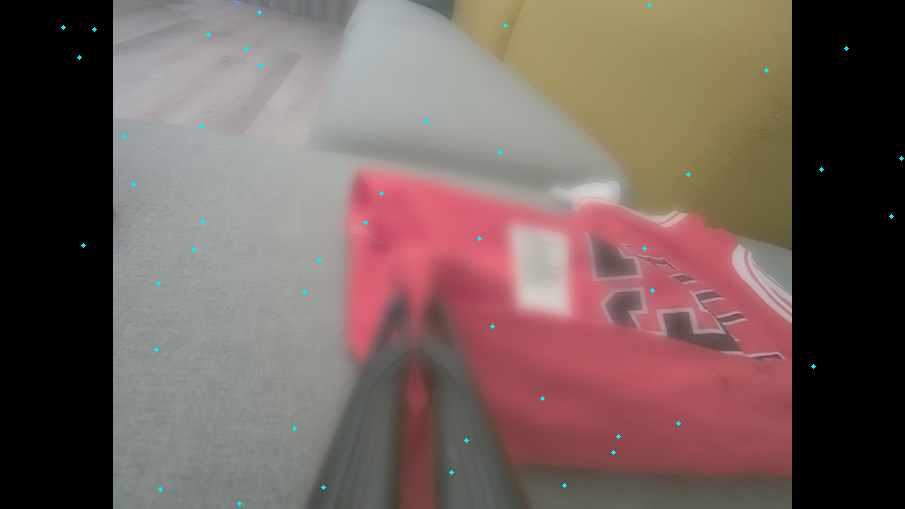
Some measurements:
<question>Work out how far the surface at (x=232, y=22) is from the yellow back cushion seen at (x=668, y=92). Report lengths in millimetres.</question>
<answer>2601 mm.</answer>
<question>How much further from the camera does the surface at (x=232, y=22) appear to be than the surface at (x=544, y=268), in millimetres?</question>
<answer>1965 mm.</answer>
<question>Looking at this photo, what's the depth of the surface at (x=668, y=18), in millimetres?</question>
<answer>706 mm.</answer>
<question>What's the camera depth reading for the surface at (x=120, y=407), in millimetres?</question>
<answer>106 mm.</answer>
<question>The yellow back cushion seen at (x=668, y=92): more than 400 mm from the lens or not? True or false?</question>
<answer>True.</answer>
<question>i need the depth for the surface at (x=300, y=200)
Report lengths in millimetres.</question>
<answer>233 mm.</answer>
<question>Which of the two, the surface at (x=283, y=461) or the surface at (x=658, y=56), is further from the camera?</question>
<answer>The surface at (x=658, y=56).</answer>
